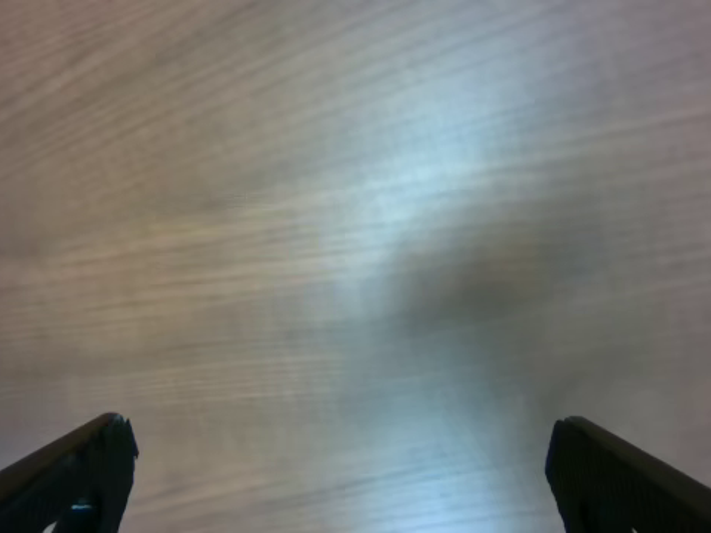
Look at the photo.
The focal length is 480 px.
Which is closest to the camera between the spot at (39, 276) and the spot at (582, 114)?
spot at (582, 114)
the spot at (48, 25) further than 8.8 in from cam
(yes/no)
yes
how far away is the spot at (116, 30) from the camera in this shot
Give it in inches. Number only.
11.0
Is the spot at (461, 200) in excess of 5 in from the lens? (yes/no)
yes
what is distance of the spot at (270, 317) to the camera
Give it in inches. Number only.
11.1
what depth is the spot at (522, 222) at
Give it in inches. Number only.
9.7
Not the pixel distance, the real one: how far is the spot at (461, 200) from the spot at (48, 25) in inches? Number only.
10.8
